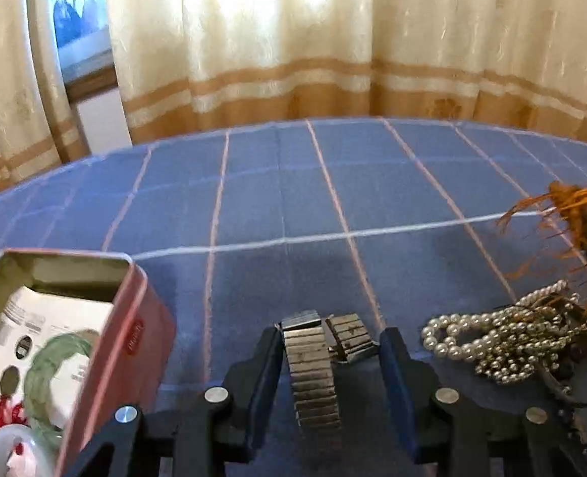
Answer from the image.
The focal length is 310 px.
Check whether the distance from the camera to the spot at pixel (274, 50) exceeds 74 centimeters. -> no
